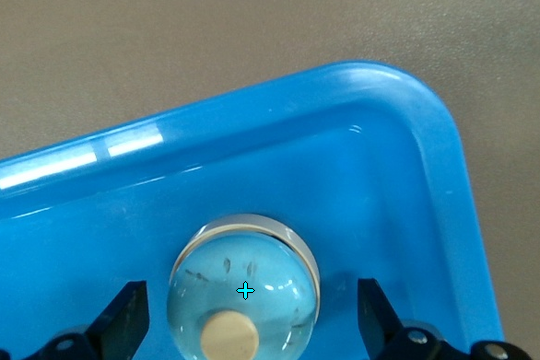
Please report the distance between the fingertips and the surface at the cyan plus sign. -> approx. 4.3 cm
